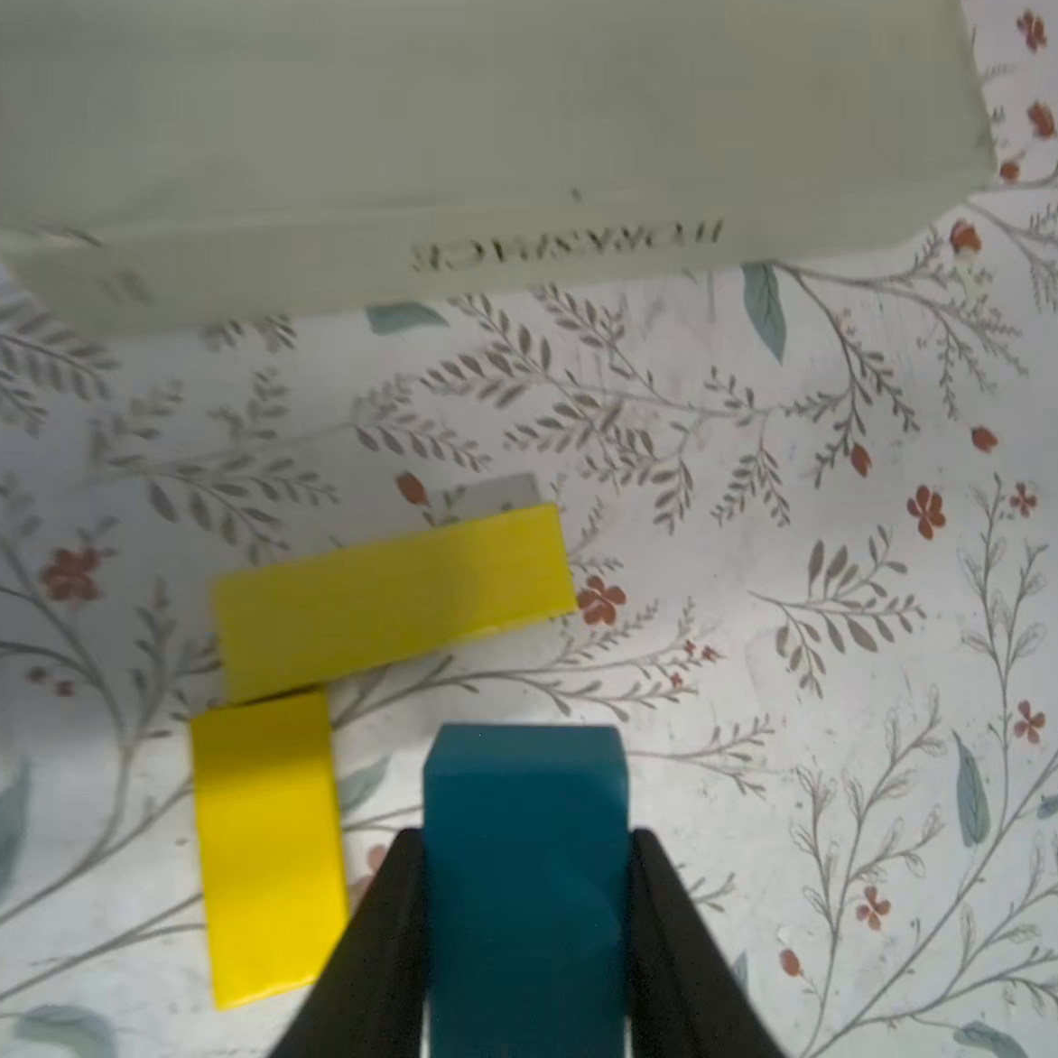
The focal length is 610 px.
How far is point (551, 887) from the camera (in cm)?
8.1
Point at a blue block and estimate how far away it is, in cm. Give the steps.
Location: (525, 826)
Edge pixels: (427, 891), (625, 891)
Span in pixels = 625 − 427 = 198 px
Physical span ≈ 2.7 cm
Distance from the camera = focal length × physical span ÷ span in pixels = 610 × 2.7 ÷ 198 = 8.3 cm
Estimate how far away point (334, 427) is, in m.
0.169
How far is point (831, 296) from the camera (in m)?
0.216
